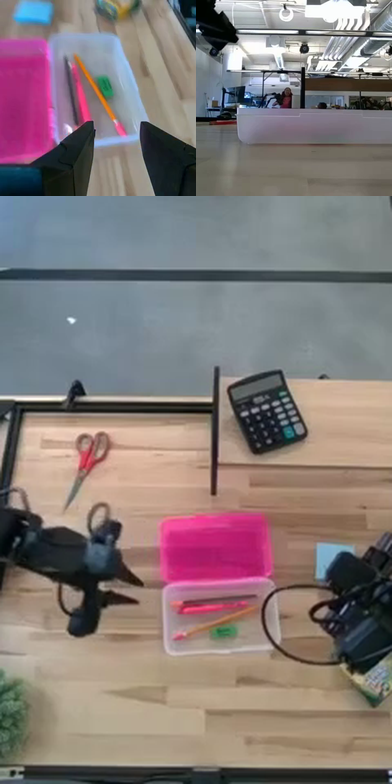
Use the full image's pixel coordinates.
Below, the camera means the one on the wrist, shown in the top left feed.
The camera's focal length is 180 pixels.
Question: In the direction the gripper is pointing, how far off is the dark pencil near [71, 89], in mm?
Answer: about 194 mm

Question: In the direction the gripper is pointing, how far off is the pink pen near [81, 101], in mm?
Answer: about 171 mm

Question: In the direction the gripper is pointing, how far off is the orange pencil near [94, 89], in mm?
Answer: about 195 mm

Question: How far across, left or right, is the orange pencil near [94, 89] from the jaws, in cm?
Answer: 2.8 cm left

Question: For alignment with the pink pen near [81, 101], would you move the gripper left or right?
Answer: left

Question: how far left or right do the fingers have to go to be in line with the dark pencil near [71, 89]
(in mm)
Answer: 67 mm left

